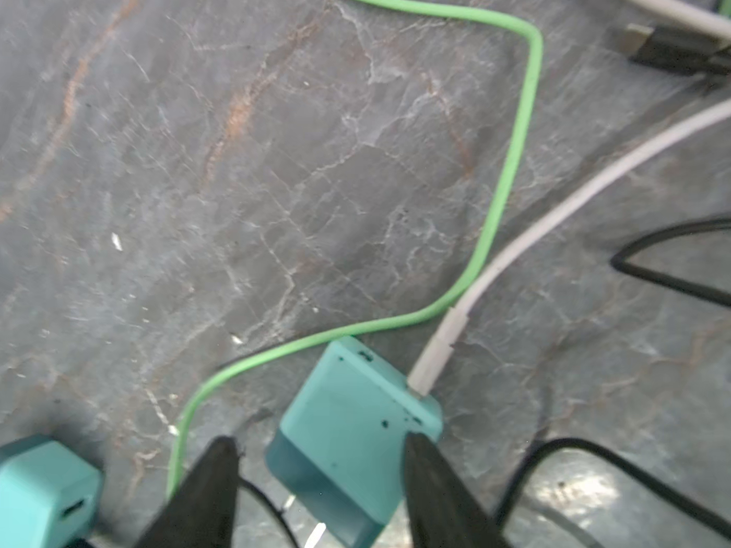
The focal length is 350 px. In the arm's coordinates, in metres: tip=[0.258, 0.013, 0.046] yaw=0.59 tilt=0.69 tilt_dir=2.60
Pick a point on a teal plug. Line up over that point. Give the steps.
Teal plug: pixel (39, 486)
Where the gripper would land: (323, 441)
Offset right in the picture ≈ -0.130 m
Offset up in the picture ≈ -0.034 m
Picture right, in the arm's axes = (cos(yaw), sin(yaw)) = (cos(0.59), sin(0.59)) = (0.831, 0.556)
Picture up, in the arm's axes = (-sin(yaw), cos(yaw)) = (-0.556, 0.831)
Move = offset right * picture right + offset up * picture up = -0.130 * (0.831, 0.556) + (-0.034) * (-0.556, 0.831) = (-0.089, -0.101) m
New position = tip + move = (0.258, 0.013) + (-0.089, -0.101) = (0.169, -0.088) m
Length of the move = sqrt((-0.089)^2 + (-0.101)^2) = 0.135 m
Already lined up (within 0.02 m)? 0.135 >= 0.02, so no
